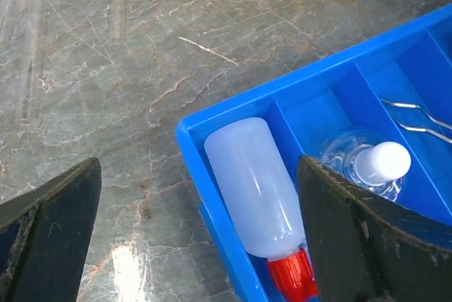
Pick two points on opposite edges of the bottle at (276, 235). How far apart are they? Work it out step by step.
Real size: about 14.7 cm
Edges: (230, 124), (303, 301)
Apparent size = sqrt((303 - 230)^2 + (301 - 124)^2) = 191 px
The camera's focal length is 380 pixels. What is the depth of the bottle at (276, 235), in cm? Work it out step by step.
Depth = focal length * real size / apparent size = 380 * 14.7 / 191 = 29.2 cm
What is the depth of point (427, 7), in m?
0.434
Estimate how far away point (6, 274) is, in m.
0.078
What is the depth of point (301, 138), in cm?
37.2
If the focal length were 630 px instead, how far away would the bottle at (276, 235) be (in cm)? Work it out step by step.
Depth = focal length * real size / apparent size = 630 * 14.7 / 191 = 48.5 cm
